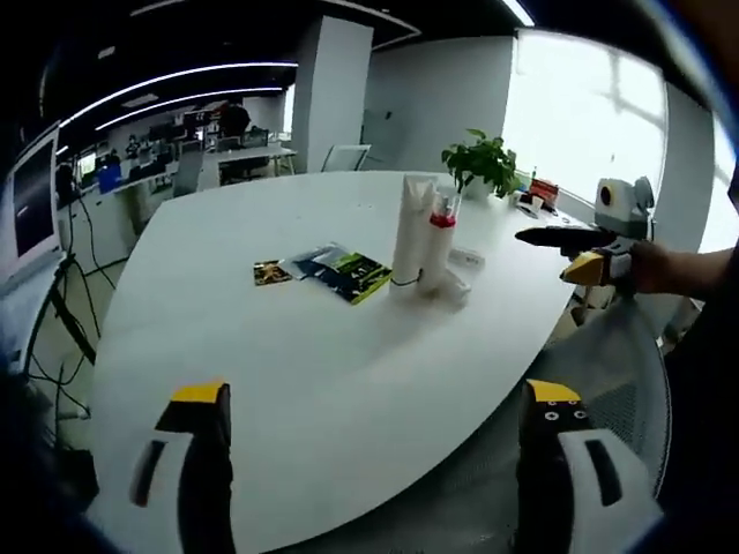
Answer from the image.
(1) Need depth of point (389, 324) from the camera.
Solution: 0.328 m.
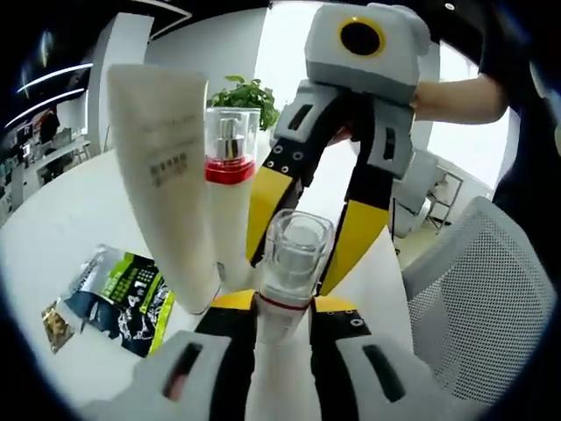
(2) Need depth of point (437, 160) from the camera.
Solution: 1.067 m.
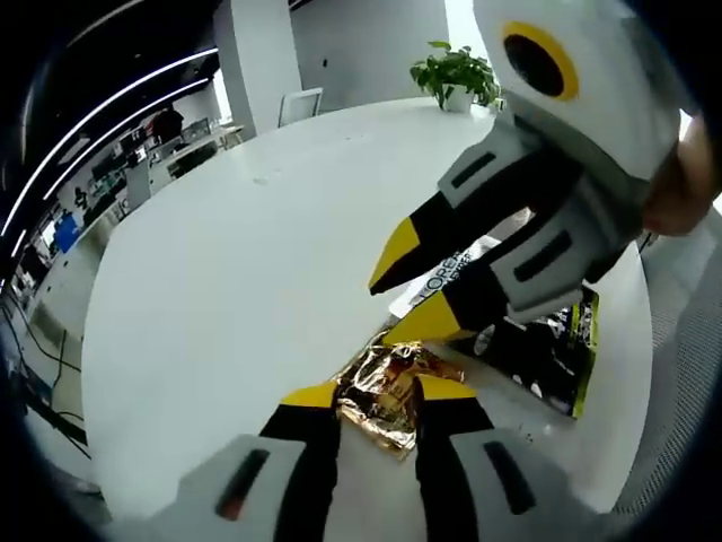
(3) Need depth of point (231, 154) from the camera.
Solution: 0.643 m.
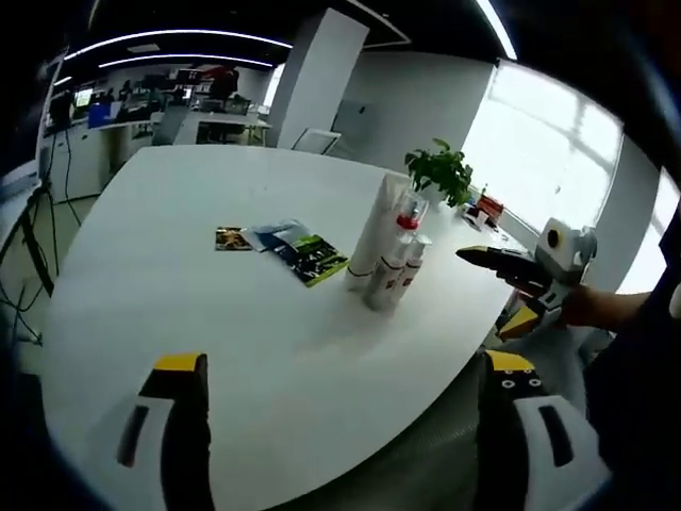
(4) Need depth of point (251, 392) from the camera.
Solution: 0.178 m.
